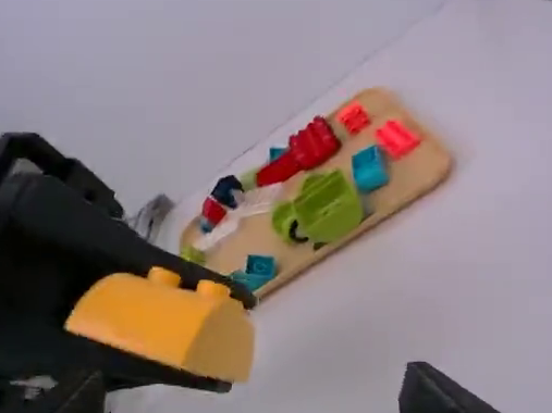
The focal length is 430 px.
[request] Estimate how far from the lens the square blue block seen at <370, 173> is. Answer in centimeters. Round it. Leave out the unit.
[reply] 46
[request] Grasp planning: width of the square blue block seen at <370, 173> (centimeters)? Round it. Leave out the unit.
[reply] 3
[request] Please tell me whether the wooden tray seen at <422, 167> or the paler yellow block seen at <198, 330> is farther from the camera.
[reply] wooden tray
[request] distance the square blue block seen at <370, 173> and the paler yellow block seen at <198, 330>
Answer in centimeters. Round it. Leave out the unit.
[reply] 40
